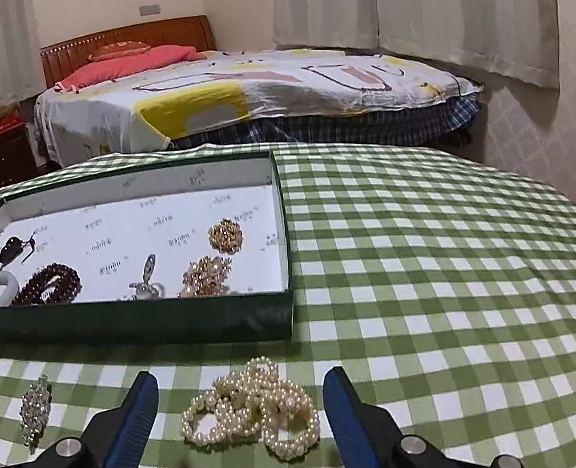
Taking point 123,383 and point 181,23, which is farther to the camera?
point 181,23

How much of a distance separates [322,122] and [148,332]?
0.72 metres

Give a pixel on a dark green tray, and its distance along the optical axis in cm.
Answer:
(101, 322), 16.5 cm

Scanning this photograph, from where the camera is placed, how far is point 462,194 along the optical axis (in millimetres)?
352

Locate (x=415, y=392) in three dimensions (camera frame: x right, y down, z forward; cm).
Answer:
(6.5, 7.5, 15.2)

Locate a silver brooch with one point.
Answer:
(36, 407)

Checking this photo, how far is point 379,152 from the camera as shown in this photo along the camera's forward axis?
0.51 meters

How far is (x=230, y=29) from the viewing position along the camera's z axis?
2.44 meters

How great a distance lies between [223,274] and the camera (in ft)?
0.69

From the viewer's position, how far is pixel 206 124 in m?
0.62

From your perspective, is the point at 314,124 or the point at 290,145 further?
the point at 314,124

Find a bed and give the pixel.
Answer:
[249,95]

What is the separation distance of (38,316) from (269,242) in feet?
0.55

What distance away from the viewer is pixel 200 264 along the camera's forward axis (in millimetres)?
221

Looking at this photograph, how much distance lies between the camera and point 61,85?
1.77m

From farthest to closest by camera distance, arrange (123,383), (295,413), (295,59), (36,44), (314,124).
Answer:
(36,44)
(295,59)
(314,124)
(123,383)
(295,413)

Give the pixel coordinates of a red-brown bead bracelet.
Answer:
[47,286]

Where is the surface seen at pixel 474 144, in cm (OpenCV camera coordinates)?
(89.5, -45.6, 146.7)

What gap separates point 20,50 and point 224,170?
2407 millimetres

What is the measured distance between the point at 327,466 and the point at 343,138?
2.736 ft

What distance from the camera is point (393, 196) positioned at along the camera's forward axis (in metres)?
0.34
